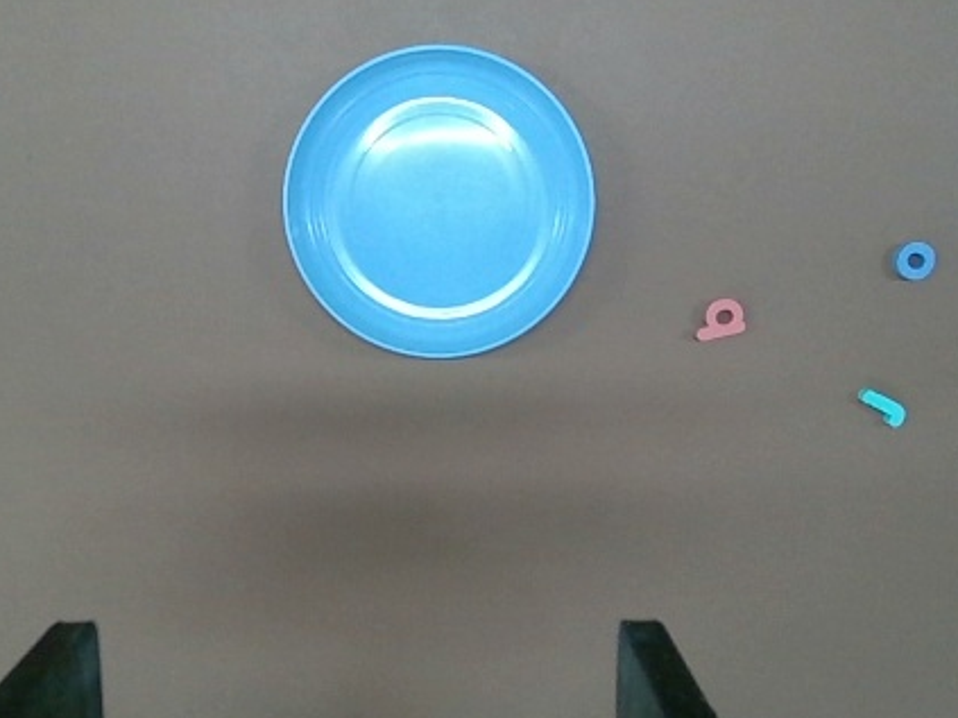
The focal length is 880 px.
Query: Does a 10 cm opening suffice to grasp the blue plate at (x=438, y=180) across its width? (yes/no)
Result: no
